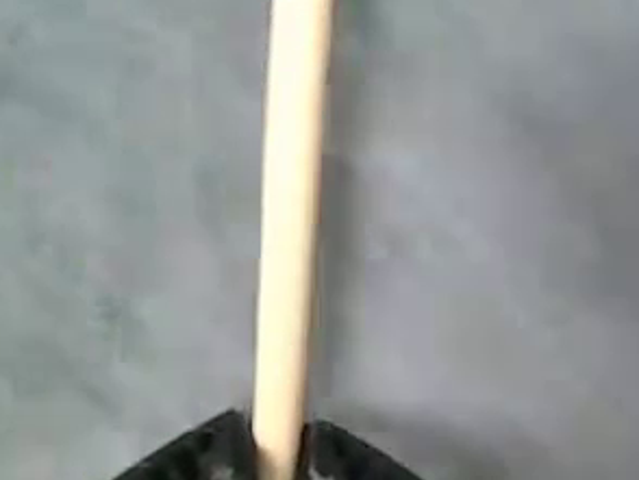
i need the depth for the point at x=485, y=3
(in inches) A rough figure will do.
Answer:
4 in
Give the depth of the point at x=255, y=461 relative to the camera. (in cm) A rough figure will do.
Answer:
12 cm
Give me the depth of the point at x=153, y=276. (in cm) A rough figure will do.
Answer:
12 cm
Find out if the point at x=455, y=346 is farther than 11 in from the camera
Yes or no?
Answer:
No
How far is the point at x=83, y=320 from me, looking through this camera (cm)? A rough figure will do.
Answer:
12 cm
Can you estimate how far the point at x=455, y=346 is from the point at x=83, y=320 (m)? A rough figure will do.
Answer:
0.05 m
